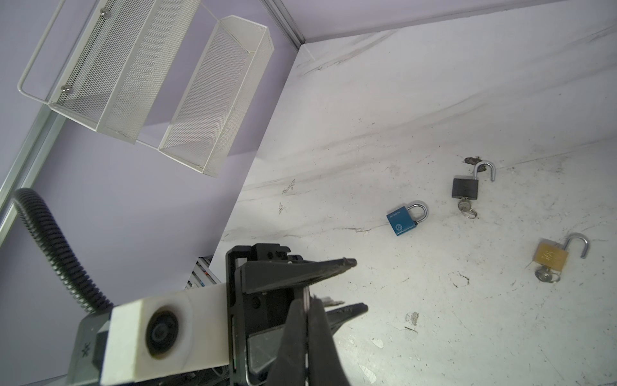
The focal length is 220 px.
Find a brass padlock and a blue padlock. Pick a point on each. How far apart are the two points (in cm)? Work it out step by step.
Brass padlock: at (551, 256), depth: about 26.5 cm
Blue padlock: at (401, 221), depth: about 36.6 cm
Offset across the image: about 14.0 cm
Depth offset = 36.6 - 26.5 = 10.1 cm
Straight-line distance = sqrt(offset across the image^2 + depth offset^2) = sqrt(14.0^2 + 10.1^2) = 17.3 cm
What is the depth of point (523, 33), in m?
0.358
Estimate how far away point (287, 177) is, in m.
0.560
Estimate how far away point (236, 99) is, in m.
0.449
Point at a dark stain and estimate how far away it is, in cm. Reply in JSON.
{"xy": [472, 160], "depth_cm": 34.8}
